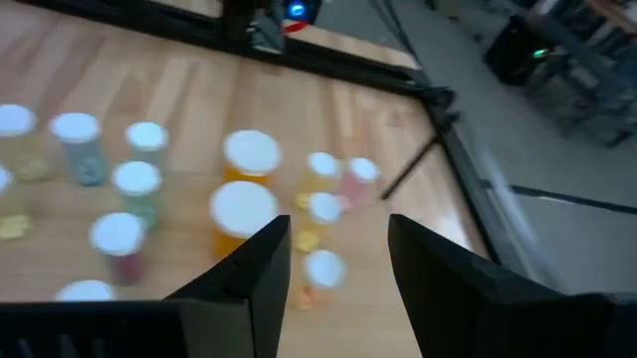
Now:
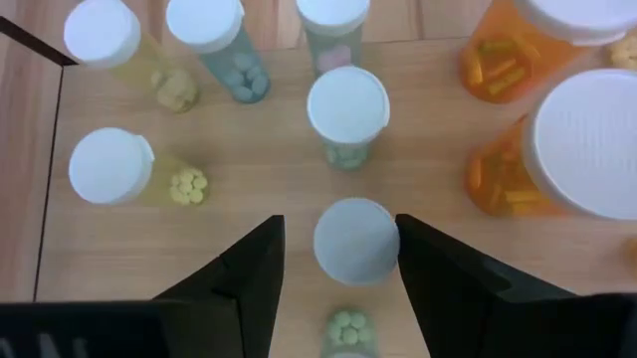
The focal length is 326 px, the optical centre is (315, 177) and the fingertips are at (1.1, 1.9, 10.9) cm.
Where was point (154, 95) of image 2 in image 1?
[18, 167]
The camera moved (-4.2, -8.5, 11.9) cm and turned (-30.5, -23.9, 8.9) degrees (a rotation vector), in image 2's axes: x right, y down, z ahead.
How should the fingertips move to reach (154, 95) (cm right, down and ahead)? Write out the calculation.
In image 1: (18, 167)
Lens distortion: small
Without the rotation = (18, 167) rotated by (30.5, 23.9, -8.9) degrees = (177, 31)
Shift in y = 31 - 95 = -64 px
Pixels from centre = 31 - 177 = -146 px
Depth = (focal length * move down - pixels from centre * move ahead) / shift = (326 * (-8.5) - (-146) * 11.9) / (-64) = (-2771 - (-1737.4)) / (-64) = -1033.6 / (-64) = 16.1 cm
Right of the camera = (x - centre x) * depth / focal length = (154 - 315) * 16.1 / 326 = -8.0 cm
Down from the camera = (y - centre y) * depth / focal length = (95 - 177) * 16.1 / 326 = -4.0 cm
Offset = (right, down, depth) - fingertips = (-8.0, -4.0, 16.1) - (1.1, 1.9, 10.9) = (-9.1, -5.9, 5.2) cm
If I closed now, would that point be between the fingertips? no
